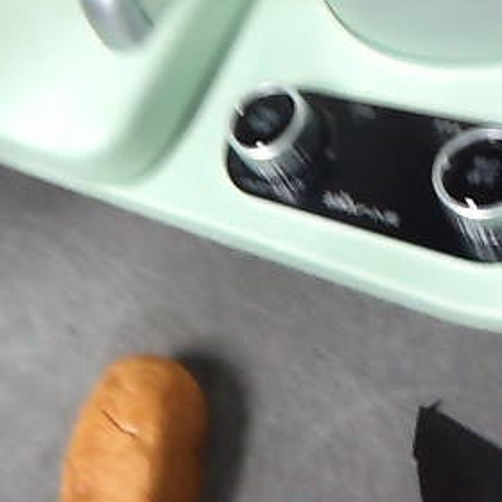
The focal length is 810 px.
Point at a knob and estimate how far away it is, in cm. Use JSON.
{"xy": [492, 185], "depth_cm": 26.0}
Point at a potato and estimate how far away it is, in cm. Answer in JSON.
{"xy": [133, 470], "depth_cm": 31.0}
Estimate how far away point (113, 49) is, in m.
0.342
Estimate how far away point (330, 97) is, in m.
0.320
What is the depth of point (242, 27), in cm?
35.5
